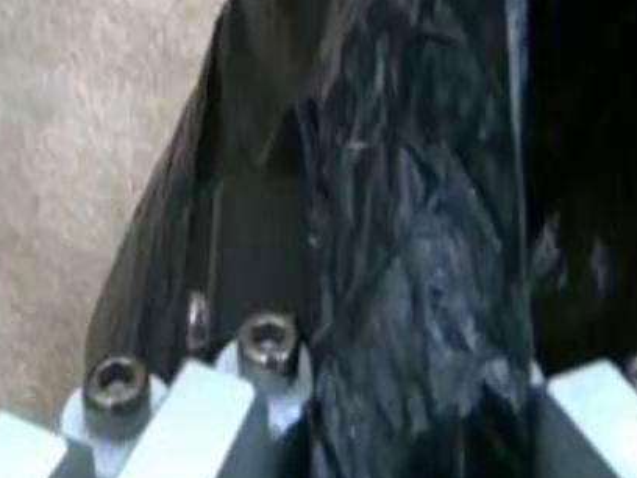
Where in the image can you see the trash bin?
[433,67]

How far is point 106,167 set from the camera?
0.48m

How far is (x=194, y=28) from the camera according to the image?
1.834 feet

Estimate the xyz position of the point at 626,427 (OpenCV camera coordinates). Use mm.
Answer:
(30, 14, 79)

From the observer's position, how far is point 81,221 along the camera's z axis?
0.46 m

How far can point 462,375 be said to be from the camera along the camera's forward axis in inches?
3.37

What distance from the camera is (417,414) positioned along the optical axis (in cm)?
8.4

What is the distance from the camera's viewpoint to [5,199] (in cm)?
43.9

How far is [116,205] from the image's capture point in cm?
47.5

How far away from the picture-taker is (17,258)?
0.43 m

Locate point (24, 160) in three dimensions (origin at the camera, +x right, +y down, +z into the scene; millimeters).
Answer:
(-180, -36, 454)
